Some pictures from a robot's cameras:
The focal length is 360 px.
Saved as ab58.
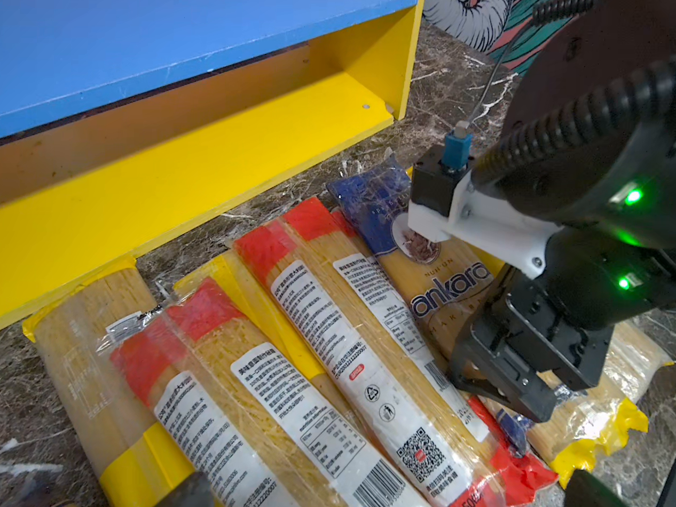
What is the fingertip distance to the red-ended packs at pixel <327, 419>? Around 5.2 inches
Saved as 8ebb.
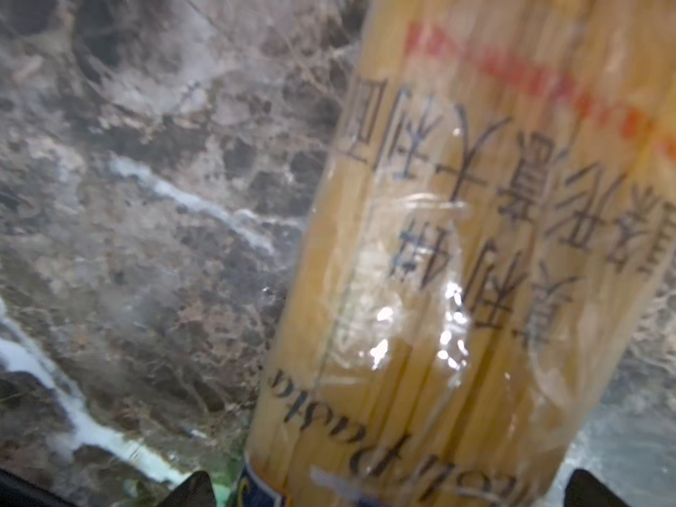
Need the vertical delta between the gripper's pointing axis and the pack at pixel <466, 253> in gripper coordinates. Up: 2.5 inches
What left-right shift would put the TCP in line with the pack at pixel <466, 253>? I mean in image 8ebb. Right: 0.5 inches
